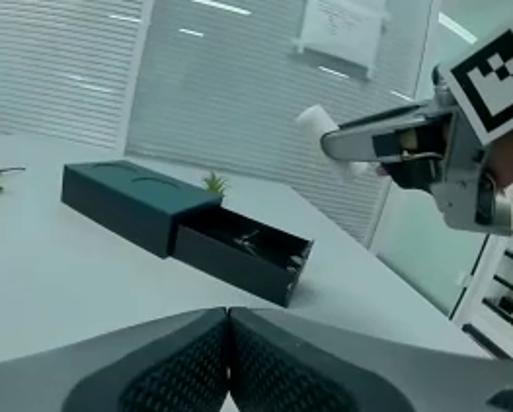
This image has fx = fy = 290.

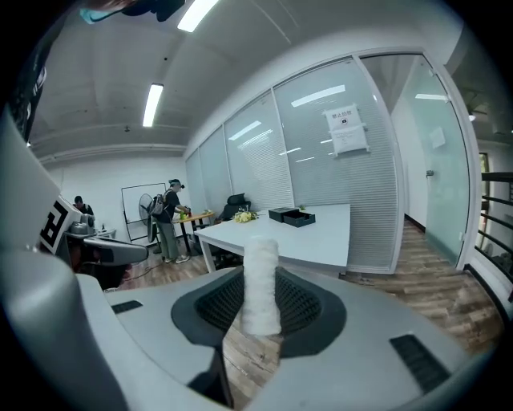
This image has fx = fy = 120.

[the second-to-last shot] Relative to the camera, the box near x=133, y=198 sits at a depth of 0.392 m.
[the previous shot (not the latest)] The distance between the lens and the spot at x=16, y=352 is 0.183 m.
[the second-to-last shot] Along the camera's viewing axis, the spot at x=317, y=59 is 1.015 m out.
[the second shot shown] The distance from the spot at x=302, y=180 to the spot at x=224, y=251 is 1.250 m.
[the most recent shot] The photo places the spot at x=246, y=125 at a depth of 1.690 m.
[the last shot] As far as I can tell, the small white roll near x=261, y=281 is 0.099 m from the camera.
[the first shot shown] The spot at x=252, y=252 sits 0.473 m from the camera.
